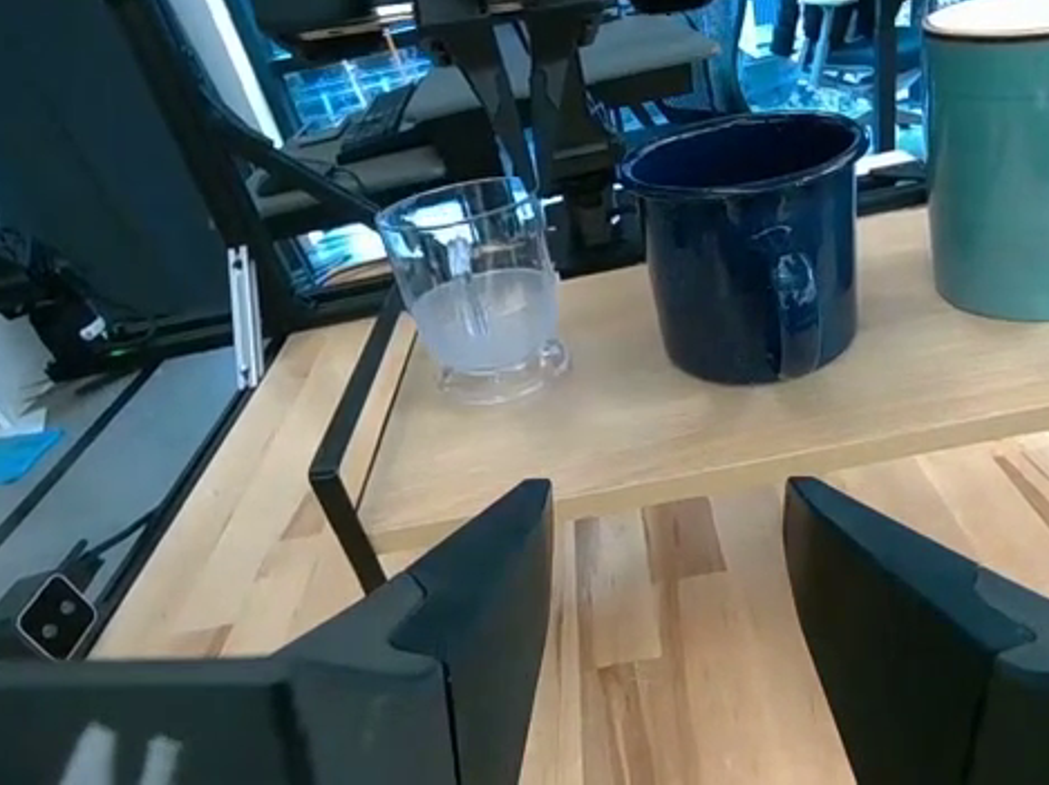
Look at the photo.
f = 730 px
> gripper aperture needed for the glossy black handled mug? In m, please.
approx. 0.082 metres
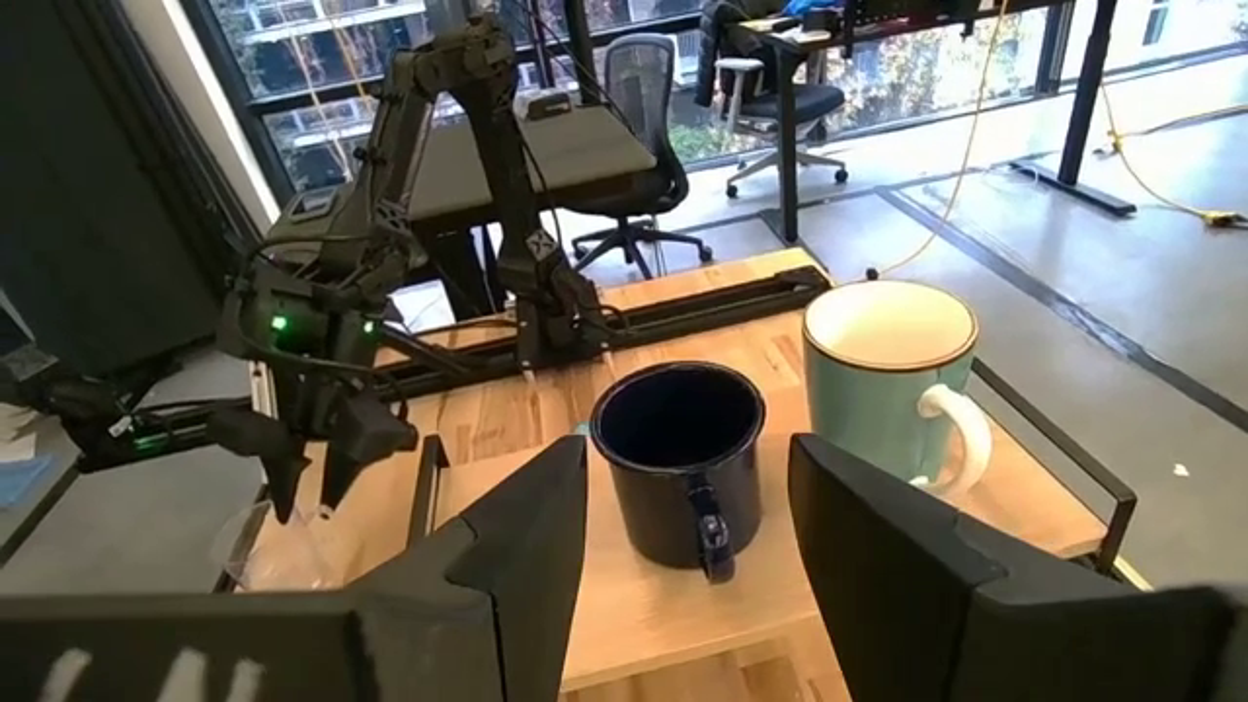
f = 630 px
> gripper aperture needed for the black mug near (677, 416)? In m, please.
approx. 0.081 metres
